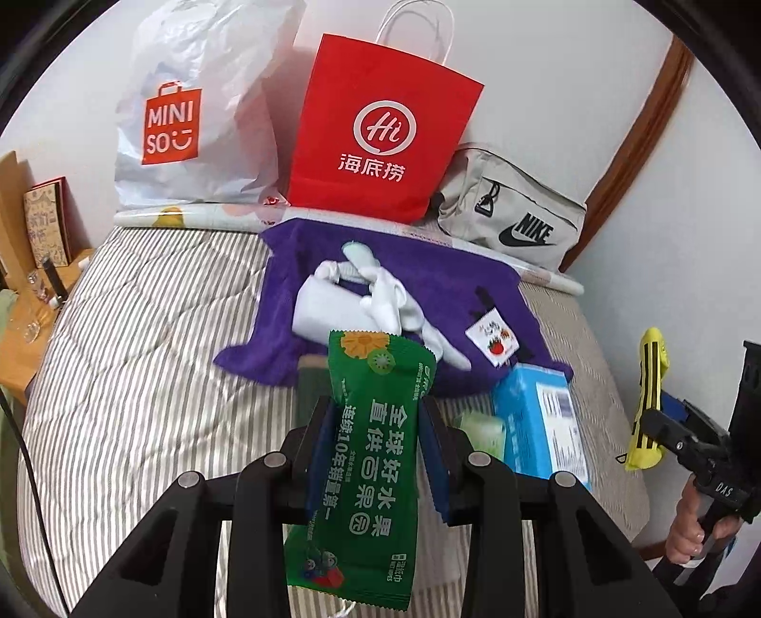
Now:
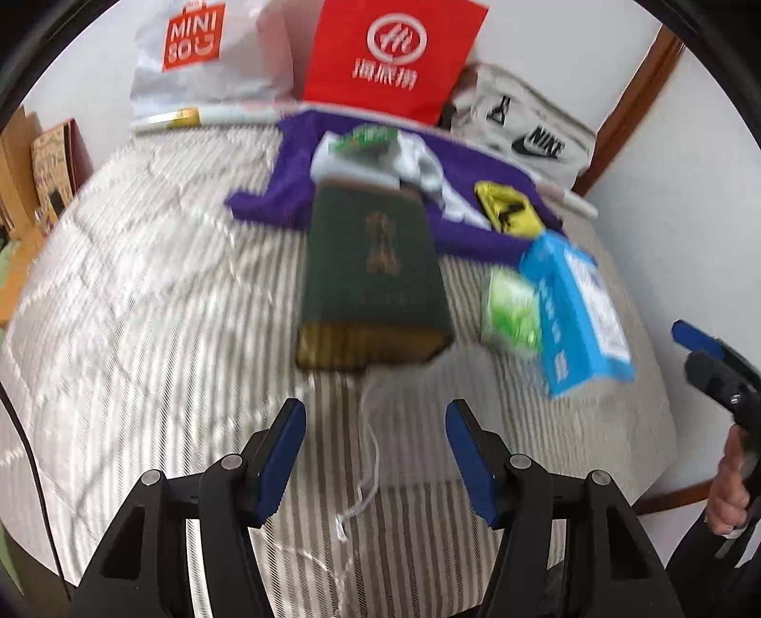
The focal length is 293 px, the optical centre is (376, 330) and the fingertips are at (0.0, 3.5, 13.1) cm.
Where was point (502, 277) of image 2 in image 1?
[473, 417]
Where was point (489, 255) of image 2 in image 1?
[464, 391]
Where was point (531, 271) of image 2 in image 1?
[503, 401]
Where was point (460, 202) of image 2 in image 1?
[438, 340]
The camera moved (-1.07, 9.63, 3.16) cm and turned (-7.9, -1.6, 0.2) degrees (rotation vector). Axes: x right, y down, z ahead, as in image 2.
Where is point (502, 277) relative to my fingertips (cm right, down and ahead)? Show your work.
Same point in image 1: (473, 417)
Lens distortion: too large to triangulate
Depth: about 24.0 cm
Right of the camera: about 11.2 cm
Down from the camera: about -4.7 cm
From the fingertips = (right, down, depth) - fingertips = (11.2, -4.7, 24.0) - (0.0, 3.5, 13.1) = (11.2, -8.2, 10.9) cm
Would the fingertips close on that exact spot? no
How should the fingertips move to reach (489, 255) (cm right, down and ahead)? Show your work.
Same point in image 1: (464, 391)
Lens distortion: too large to triangulate
Depth: about 26.8 cm
Right of the camera: about 11.2 cm
Down from the camera: about -7.4 cm
From the fingertips = (right, down, depth) - fingertips = (11.2, -7.4, 26.8) - (0.0, 3.5, 13.1) = (11.2, -10.9, 13.7) cm
Would the fingertips close on that exact spot? no
